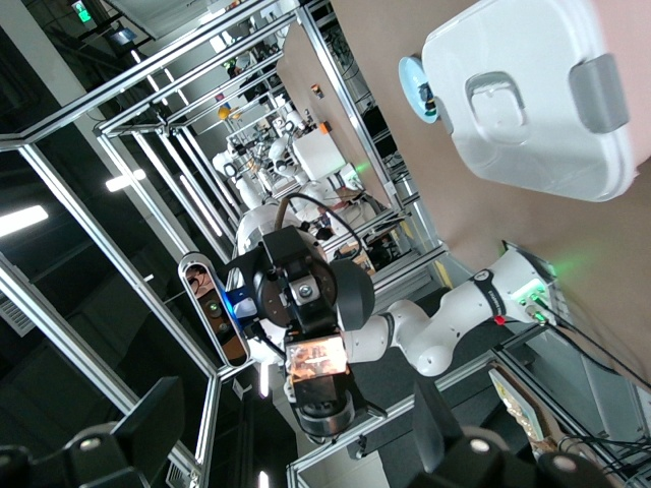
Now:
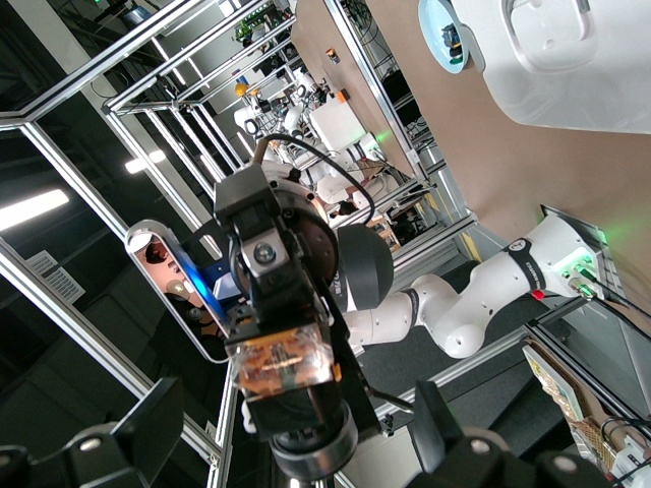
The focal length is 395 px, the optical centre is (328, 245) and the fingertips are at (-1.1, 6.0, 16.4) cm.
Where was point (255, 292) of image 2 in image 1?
[300, 314]
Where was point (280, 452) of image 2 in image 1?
[306, 417]
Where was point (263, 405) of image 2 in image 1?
[302, 385]
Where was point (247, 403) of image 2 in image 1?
[293, 382]
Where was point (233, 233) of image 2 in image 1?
[283, 275]
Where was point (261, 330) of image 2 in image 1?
[306, 338]
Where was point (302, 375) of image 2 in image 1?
[328, 367]
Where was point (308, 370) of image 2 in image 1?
[332, 364]
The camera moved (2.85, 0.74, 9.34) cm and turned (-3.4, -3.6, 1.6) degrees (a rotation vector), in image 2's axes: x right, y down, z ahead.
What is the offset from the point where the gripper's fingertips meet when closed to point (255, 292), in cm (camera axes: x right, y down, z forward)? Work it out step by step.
Same point in image 1: (300, 314)
Lens distortion: small
Without the rotation = (300, 314) rotated by (3.4, 3.6, -1.6) degrees = (327, 290)
Shift in x = 327 - 255 = 72 px
Pixels from centre = 327 - 328 = -1 px
Depth = (focal length · move right - pixels from centre · move ahead) / shift = (395 · 2.85 - (-1) · 9.34) / 72 = (1125.75 - (-9.34)) / 72 = 1135.09 / 72 = 15.8 cm
Right of the camera = (x - centre x) · depth / focal length = (255 - 328) · 15.8 / 395 = -2.9 cm
Down from the camera = (y - centre y) · depth / focal length = (292 - 245) · 15.8 / 395 = 1.9 cm
From the fingertips = (right, down, depth) - fingertips = (-2.9, 1.9, 15.8) - (-1.1, 6.0, 16.4) = (-1.8, -4.1, -0.6) cm
Between the fingers? no
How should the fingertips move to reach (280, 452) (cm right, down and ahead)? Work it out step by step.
Same point in image 1: (306, 417)
Lens distortion: small
Without the rotation = (306, 417) rotated by (3.4, 3.6, -1.6) degrees = (335, 390)
Shift in y = 390 - 452 = -62 px
Pixels from centre = 390 - 245 = 145 px
Depth = (focal length · move down - pixels from centre · move ahead) / shift = (395 · 0.74 - 145 · 9.34) / (-62) = (292.3 - 1354.3) / (-62) = -1062 / (-62) = 17.1 cm
Right of the camera = (x - centre x) · depth / focal length = (280 - 328) · 17.1 / 395 = -2.1 cm
Down from the camera = (y - centre y) · depth / focal length = (452 - 245) · 17.1 / 395 = 9.0 cm
From the fingertips = (right, down, depth) - fingertips = (-2.1, 9.0, 17.1) - (-1.1, 6.0, 16.4) = (-1.0, 3.0, 0.7) cm
Between the fingers? no
